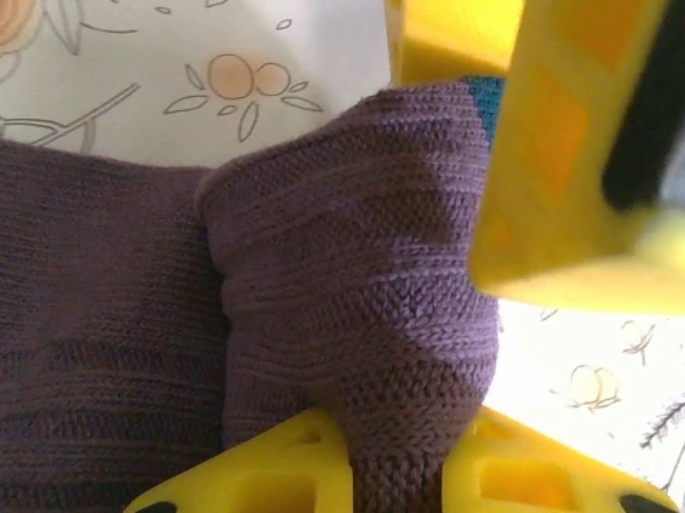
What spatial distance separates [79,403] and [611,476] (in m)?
0.09

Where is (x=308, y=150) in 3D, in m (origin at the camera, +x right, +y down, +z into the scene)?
(-0.005, -0.016, 0.086)

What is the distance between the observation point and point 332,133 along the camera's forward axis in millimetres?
84

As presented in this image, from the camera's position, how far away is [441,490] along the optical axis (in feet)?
0.23

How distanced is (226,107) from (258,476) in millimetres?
90

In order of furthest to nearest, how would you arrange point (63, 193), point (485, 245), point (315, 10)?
point (315, 10) → point (63, 193) → point (485, 245)

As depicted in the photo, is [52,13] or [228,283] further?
[52,13]

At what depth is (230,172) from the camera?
0.10 metres

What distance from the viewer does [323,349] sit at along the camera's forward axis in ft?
0.27

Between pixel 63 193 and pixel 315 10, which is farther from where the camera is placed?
pixel 315 10

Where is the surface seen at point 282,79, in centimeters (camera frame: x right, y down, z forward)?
(-1.5, -4.5, 14.1)

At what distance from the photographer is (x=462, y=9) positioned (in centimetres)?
9.1

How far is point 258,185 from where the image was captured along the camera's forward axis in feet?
0.30

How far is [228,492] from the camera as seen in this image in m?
0.07

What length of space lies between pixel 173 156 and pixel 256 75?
0.03 metres

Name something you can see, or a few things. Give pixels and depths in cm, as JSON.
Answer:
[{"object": "purple sock", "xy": [353, 262], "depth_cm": 7.9}]

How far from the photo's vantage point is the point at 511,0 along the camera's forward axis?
9.0cm

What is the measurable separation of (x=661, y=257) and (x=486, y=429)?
51 mm
